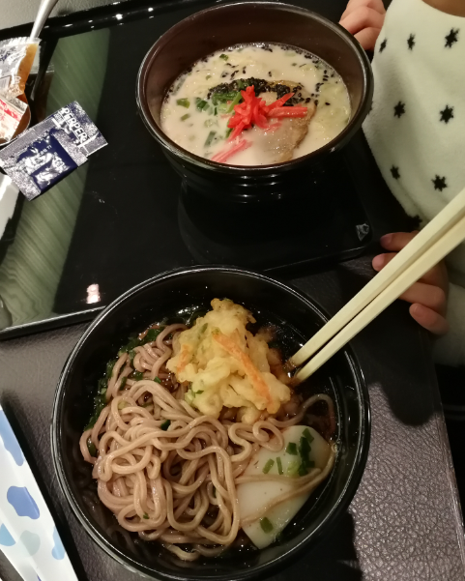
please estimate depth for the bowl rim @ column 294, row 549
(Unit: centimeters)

about 33.5 centimeters

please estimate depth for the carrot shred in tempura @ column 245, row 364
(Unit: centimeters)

about 37.7 centimeters

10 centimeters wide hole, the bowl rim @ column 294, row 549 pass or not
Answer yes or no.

no

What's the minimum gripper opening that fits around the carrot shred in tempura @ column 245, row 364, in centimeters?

about 0.6 centimeters

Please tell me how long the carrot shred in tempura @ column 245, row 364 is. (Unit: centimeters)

about 5.1 centimeters

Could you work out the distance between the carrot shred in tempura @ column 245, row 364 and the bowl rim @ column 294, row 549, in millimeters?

about 102 millimeters

